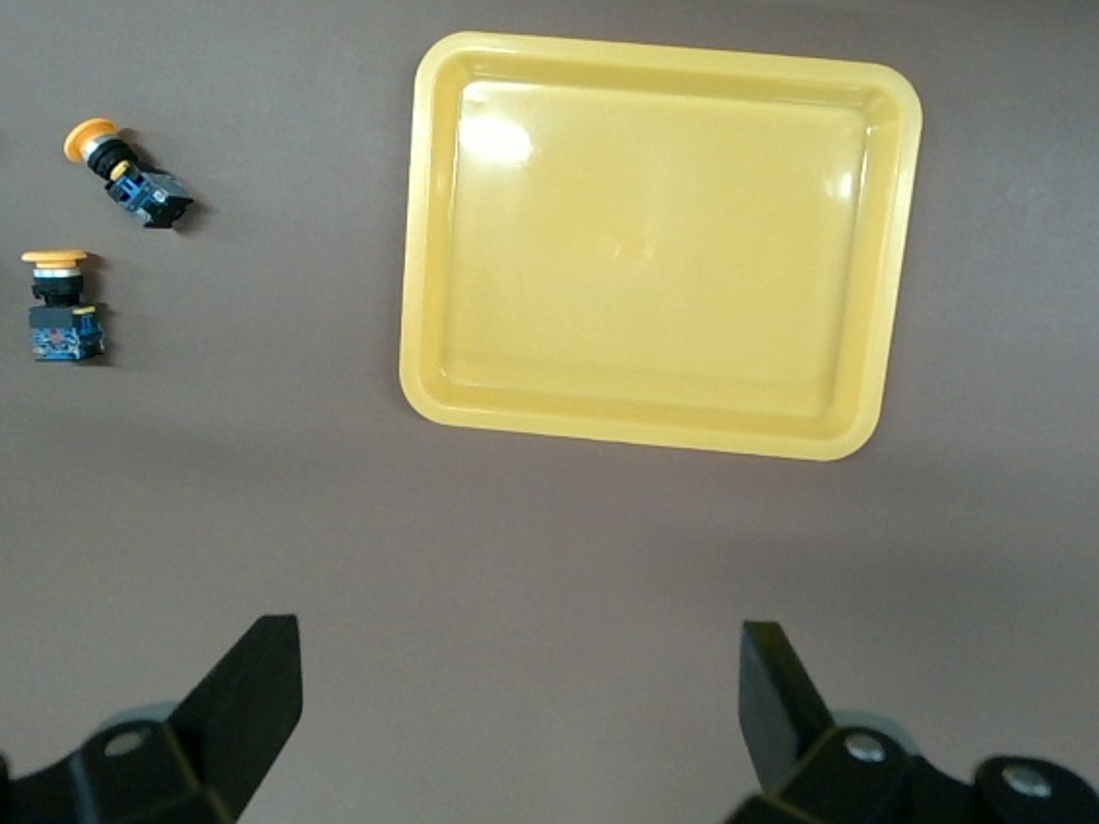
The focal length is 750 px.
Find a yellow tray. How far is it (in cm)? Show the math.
Location: (656, 233)
Endpoints: (410, 225), (900, 266)
Size in the image = √((900 − 410)² + (266 − 225)²) = 492 px
True size ≈ 33.3 cm
Depth = focal length × true size ÷ size in the image = 750 × 33.3 ÷ 492 = 50.8 cm
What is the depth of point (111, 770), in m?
0.100
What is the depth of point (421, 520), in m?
0.571
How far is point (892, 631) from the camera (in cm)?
56.2
